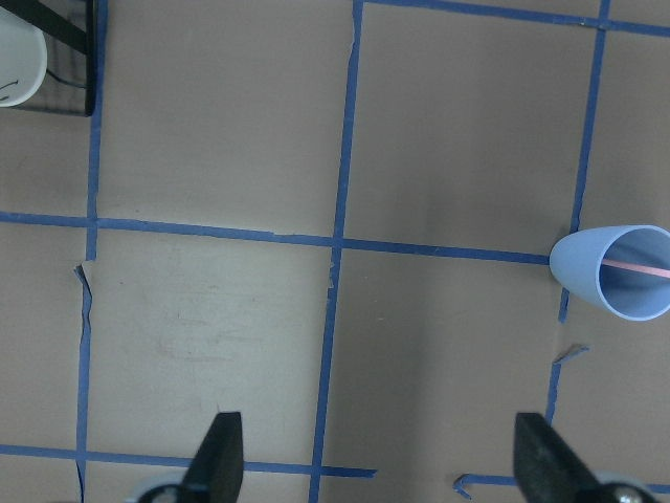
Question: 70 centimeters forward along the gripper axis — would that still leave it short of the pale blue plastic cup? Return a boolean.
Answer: false

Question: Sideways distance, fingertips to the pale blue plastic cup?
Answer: right: 25.4 centimeters

